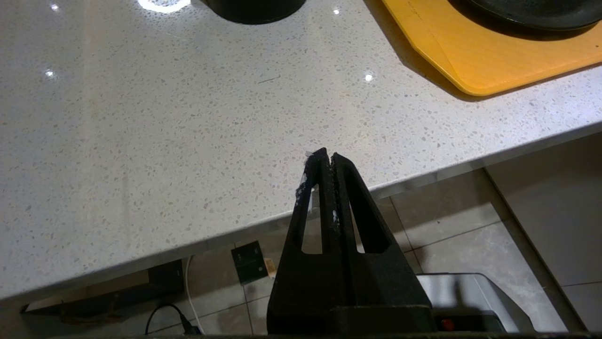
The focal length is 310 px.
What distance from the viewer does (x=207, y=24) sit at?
14.69 inches

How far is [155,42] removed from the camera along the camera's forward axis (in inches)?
14.20

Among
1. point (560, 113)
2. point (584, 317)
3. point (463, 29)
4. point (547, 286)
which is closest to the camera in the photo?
point (560, 113)

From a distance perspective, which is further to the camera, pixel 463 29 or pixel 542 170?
pixel 542 170

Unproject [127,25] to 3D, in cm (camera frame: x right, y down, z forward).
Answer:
(-21.2, -18.0, 37.4)

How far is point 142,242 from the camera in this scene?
260 mm

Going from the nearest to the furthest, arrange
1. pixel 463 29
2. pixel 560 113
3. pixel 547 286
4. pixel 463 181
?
pixel 560 113 < pixel 463 29 < pixel 547 286 < pixel 463 181

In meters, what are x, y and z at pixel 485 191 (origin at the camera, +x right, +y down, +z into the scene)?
(0.721, 0.072, 1.196)

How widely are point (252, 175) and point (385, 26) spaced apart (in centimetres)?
24.5

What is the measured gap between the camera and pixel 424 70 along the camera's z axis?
0.337 meters

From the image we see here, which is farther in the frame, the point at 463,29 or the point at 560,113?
the point at 463,29

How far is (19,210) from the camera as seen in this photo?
27.5 centimetres

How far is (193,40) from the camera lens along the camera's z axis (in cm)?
36.1

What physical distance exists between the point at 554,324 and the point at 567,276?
0.191m

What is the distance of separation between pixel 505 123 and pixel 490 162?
41 millimetres

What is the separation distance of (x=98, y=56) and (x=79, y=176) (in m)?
0.154

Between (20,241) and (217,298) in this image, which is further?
(217,298)

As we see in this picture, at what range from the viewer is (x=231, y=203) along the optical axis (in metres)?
0.274

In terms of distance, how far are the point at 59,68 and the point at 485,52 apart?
0.482 metres

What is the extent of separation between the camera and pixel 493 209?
1.163m

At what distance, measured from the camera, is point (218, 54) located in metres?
0.351

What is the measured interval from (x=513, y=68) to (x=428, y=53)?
0.106m

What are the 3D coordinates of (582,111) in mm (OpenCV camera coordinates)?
(286, -63, 312)
